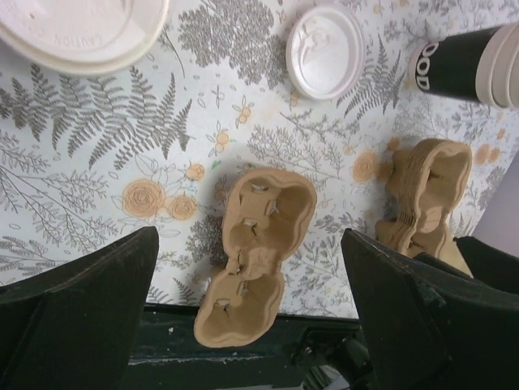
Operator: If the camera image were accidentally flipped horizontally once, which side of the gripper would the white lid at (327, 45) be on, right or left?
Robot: left
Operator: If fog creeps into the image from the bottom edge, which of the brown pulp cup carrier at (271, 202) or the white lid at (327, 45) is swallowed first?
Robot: the brown pulp cup carrier
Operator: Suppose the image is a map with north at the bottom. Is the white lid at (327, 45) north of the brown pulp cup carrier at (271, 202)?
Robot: no
